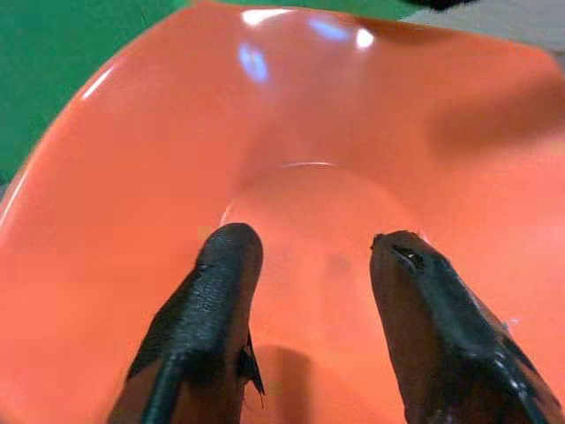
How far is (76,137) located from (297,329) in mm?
103

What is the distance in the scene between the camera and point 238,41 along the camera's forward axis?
0.160 meters

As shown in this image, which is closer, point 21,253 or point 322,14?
point 21,253

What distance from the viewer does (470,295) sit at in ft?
0.219

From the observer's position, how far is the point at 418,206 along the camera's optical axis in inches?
6.62

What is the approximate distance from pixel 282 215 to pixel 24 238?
0.321 ft

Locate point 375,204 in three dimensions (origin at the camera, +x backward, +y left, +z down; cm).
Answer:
(-17.0, -4.3, -0.4)

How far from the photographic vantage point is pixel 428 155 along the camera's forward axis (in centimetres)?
16.9

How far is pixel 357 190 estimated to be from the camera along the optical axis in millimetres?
173

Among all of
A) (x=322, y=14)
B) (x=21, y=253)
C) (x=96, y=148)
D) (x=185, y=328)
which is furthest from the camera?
(x=322, y=14)

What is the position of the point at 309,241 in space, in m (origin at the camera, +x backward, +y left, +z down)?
(-0.160, -0.011, 0.013)

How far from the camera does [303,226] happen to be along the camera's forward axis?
0.536 feet

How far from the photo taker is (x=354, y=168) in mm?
177

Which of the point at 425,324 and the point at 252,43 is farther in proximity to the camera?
the point at 252,43

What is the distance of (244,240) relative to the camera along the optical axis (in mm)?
88

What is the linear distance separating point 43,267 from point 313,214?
10.6cm

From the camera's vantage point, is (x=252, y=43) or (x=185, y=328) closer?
(x=185, y=328)

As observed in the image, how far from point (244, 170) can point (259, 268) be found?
8.6 cm

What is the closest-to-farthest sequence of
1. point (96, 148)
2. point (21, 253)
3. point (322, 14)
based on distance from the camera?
point (21, 253) → point (96, 148) → point (322, 14)

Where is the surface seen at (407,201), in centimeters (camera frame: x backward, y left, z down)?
(-17.0, -5.8, -0.5)

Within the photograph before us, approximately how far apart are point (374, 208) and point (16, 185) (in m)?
0.137

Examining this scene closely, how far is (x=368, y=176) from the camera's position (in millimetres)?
175

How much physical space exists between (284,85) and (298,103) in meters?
0.011
